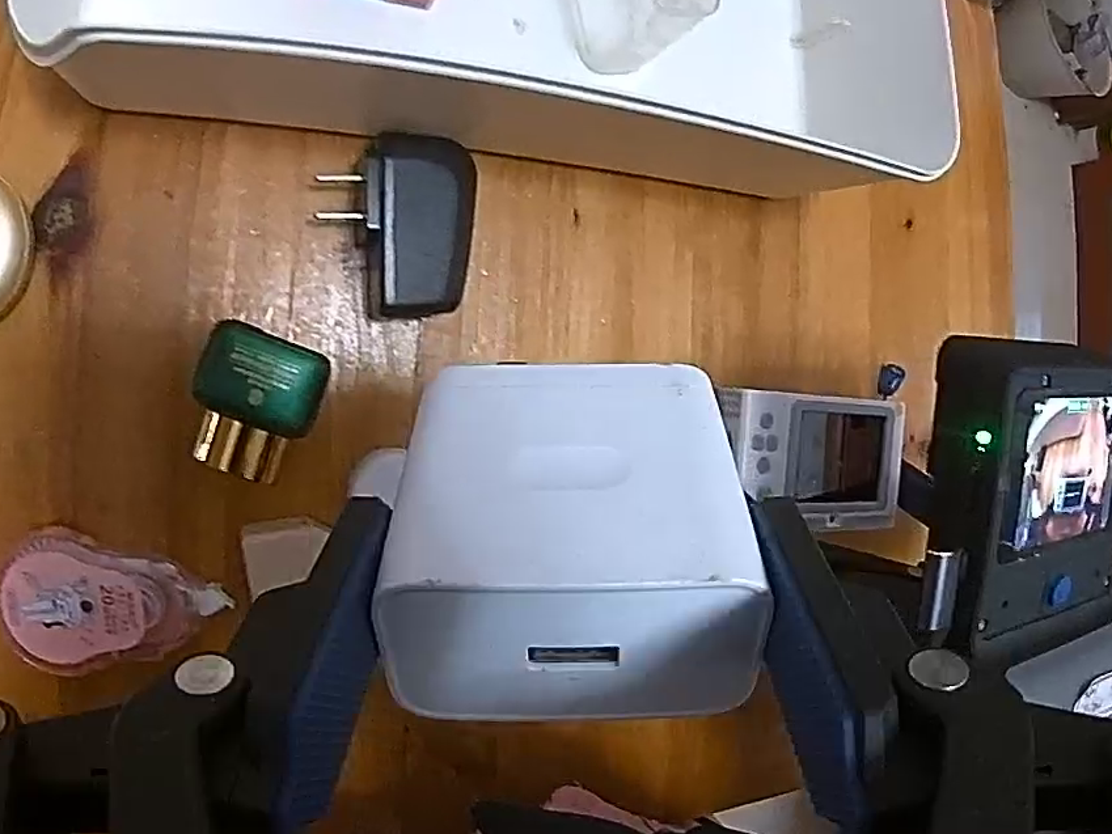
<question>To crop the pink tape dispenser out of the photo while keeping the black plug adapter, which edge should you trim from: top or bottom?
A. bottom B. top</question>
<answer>A</answer>
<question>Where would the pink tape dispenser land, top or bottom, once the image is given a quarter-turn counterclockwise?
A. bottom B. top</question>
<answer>A</answer>
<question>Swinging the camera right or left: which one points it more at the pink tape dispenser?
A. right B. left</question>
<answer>B</answer>
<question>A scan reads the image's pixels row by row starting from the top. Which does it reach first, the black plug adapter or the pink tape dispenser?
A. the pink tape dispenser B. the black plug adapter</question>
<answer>B</answer>
